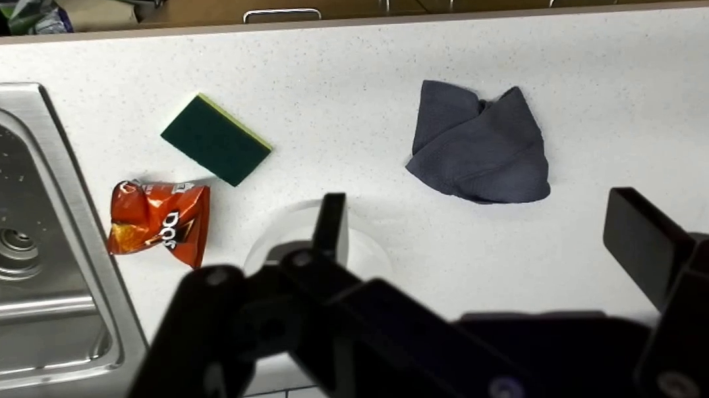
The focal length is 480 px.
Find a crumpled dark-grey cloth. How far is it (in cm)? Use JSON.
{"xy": [481, 154], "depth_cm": 62.0}
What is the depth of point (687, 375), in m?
0.071
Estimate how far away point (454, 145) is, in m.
0.625
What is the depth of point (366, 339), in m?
0.087
